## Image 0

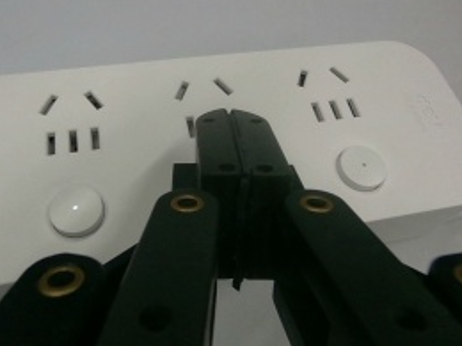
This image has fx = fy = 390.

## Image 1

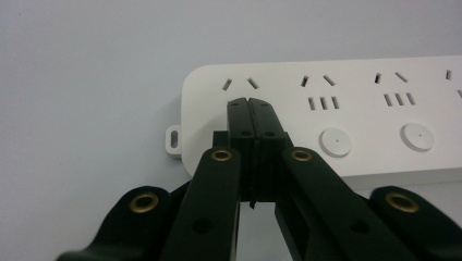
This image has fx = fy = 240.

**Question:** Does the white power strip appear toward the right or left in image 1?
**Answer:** right

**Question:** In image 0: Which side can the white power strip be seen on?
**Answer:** left

